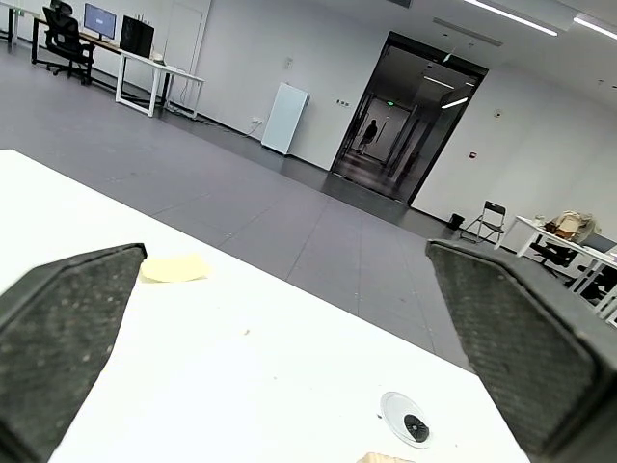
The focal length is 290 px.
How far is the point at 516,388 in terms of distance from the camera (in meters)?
0.063

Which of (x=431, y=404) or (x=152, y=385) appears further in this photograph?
(x=431, y=404)

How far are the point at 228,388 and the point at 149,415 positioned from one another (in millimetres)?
67

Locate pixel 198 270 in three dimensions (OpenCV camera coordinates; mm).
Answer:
(-140, 42, 395)

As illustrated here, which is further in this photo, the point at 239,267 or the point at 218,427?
the point at 239,267

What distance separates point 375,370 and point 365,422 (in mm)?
80

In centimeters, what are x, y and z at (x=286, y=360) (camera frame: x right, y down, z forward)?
(-1.6, 13.3, 32.2)

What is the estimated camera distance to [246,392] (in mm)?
270

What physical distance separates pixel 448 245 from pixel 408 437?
294 mm

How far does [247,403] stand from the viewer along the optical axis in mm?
260

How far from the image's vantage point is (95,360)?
0.075 meters

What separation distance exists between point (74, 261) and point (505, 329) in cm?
9.9

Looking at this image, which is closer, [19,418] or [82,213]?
[19,418]

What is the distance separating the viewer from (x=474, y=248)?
7.7 cm

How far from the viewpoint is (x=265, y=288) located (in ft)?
1.383

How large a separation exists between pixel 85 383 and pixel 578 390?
10.2 cm

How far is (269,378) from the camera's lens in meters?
0.293

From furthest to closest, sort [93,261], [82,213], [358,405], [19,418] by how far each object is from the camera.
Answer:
[82,213], [358,405], [93,261], [19,418]

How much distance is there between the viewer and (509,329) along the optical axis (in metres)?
0.063

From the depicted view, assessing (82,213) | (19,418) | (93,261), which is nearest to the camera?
(19,418)

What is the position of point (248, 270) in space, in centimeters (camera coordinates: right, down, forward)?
(-8.2, 4.7, 44.5)

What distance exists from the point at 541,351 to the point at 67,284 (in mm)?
99

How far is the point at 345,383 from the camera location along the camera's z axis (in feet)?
1.069
